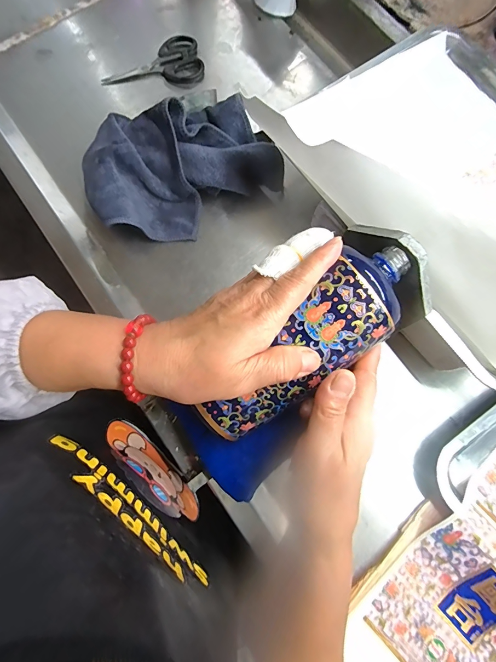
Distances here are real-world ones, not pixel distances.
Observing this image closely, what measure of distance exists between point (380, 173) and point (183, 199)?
228 mm

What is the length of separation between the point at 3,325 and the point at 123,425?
0.166m

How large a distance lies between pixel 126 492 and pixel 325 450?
0.486 feet

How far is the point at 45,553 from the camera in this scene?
15.4cm

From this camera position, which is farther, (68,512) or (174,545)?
(174,545)

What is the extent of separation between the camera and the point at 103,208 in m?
0.354

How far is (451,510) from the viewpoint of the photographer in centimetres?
29.7

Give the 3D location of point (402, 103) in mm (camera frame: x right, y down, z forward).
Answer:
(167, -244, 355)

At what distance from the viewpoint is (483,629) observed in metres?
0.294

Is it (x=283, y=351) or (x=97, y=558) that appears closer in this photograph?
(x=97, y=558)

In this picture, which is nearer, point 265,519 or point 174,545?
point 174,545

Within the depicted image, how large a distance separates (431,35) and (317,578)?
0.531m

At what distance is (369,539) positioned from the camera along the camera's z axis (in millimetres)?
316

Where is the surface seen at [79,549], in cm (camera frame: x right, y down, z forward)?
(-8.1, 10.5, 15.8)

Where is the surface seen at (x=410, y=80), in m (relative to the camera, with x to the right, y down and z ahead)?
(0.176, -0.271, 0.357)

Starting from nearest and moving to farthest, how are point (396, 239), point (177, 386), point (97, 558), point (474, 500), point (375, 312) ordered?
point (97, 558) → point (177, 386) → point (375, 312) → point (396, 239) → point (474, 500)

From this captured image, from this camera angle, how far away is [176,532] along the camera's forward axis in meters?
0.259

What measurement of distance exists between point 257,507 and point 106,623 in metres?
0.207

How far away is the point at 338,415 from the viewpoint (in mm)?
211

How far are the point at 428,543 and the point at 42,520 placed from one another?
12.63 inches

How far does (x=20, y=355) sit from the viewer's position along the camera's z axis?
0.681ft

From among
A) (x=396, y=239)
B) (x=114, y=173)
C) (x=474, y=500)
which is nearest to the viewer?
(x=396, y=239)

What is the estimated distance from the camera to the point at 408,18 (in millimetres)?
414
